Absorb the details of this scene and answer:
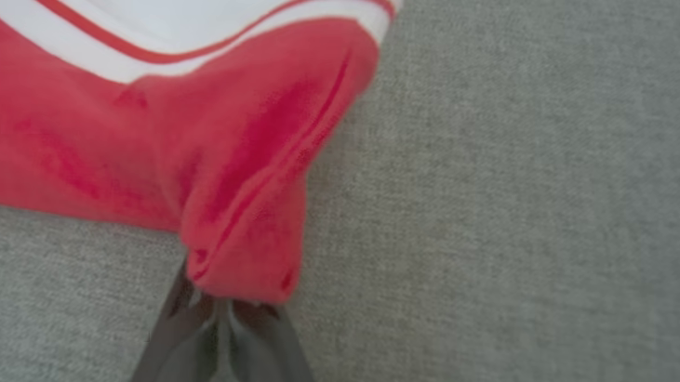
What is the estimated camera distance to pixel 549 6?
0.152 metres

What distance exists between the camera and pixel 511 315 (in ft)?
0.331

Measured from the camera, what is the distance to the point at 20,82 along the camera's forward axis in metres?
0.097

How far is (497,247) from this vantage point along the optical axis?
108 millimetres

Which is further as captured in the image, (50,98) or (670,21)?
(670,21)

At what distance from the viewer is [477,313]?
0.328 ft

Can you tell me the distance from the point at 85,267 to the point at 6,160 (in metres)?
0.031

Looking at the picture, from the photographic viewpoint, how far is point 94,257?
94 mm

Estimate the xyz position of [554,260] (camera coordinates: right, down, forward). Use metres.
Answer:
(0.044, 0.015, 0.108)

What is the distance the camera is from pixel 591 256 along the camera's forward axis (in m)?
0.110

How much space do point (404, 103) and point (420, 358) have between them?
0.063 m

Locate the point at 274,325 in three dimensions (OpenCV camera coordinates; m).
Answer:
(-0.011, 0.022, 0.074)

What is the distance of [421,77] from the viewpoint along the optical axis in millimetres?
130

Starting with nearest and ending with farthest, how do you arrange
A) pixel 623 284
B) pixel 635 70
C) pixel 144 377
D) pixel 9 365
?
pixel 144 377
pixel 9 365
pixel 623 284
pixel 635 70

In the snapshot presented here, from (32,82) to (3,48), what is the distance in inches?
0.69

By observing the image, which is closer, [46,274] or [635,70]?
[46,274]

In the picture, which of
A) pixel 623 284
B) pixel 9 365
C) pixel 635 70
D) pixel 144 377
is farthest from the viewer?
pixel 635 70

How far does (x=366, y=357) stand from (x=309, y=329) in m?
0.012

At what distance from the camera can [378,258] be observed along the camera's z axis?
0.103 metres

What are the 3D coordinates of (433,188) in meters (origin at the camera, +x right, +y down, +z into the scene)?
(0.021, -0.001, 0.113)

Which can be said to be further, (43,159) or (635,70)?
(635,70)
